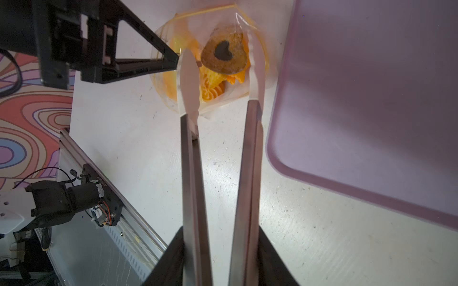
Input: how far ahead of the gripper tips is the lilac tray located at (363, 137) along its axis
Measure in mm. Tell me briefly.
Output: Still 96 millimeters.
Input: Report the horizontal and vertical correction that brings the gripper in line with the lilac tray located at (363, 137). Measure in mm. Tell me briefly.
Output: Adjust 151 millimeters to the right and 15 millimeters up.
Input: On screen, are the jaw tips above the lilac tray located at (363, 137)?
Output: No.
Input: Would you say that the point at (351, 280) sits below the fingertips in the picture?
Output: Yes.
